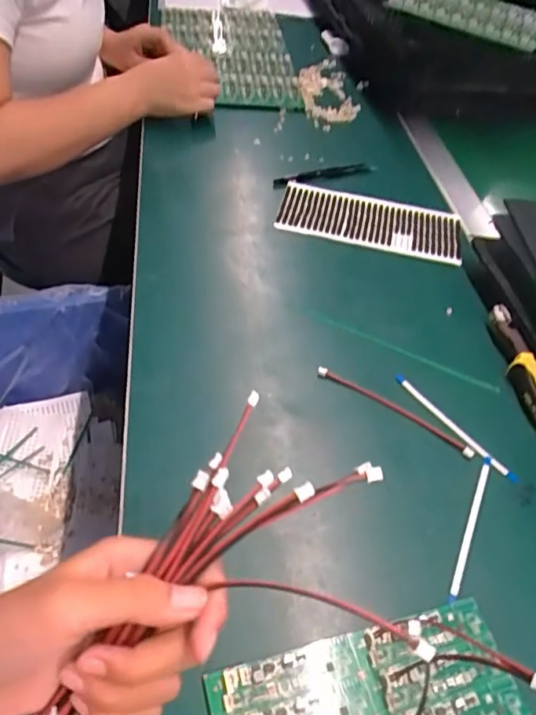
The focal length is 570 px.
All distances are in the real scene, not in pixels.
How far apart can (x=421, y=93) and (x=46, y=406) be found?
66.1 centimetres

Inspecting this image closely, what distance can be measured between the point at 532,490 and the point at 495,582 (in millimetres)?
80

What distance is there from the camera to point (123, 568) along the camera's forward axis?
0.233 m

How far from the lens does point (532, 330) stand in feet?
1.583

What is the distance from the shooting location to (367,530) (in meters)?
0.378

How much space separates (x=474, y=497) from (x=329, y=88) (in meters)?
0.632

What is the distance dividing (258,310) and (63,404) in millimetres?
393

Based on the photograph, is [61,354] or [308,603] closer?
[308,603]

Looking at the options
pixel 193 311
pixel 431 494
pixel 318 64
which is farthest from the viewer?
pixel 318 64

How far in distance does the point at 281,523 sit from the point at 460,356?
0.225 metres

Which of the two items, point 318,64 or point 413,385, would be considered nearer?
point 413,385

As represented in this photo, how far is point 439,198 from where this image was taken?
70.8 cm

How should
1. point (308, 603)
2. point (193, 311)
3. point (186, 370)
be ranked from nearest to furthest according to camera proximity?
point (308, 603) < point (186, 370) < point (193, 311)

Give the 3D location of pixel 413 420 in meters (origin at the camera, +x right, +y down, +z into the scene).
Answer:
(0.111, 0.048, 0.437)

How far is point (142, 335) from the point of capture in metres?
0.475

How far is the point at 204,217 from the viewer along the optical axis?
581 millimetres

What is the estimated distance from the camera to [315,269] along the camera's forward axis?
543 millimetres

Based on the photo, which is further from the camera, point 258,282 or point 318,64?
point 318,64

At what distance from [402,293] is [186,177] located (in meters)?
0.272

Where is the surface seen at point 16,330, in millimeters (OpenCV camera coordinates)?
(-297, -32, 675)

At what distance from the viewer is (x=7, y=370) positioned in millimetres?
709

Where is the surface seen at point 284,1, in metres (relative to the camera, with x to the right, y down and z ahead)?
(0.031, -0.676, 1.083)

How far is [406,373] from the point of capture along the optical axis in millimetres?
473
